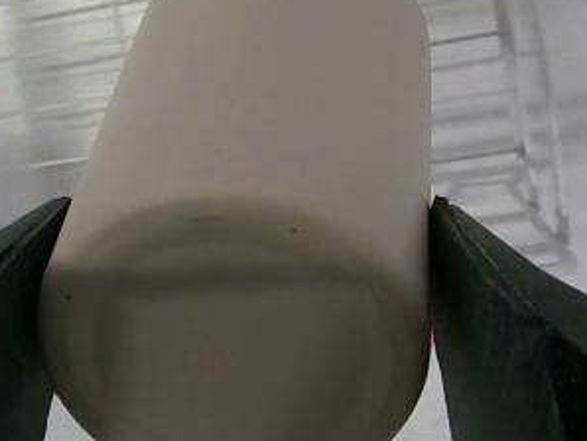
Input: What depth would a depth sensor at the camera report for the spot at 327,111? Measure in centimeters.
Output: 12.6 centimeters
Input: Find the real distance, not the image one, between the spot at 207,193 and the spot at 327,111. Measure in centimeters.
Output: 2.8 centimeters
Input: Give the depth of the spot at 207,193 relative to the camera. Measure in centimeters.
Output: 10.9 centimeters
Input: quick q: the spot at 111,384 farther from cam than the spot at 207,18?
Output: no
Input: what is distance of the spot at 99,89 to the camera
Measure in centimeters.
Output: 40.3 centimeters
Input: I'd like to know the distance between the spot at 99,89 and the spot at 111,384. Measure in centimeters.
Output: 30.5 centimeters
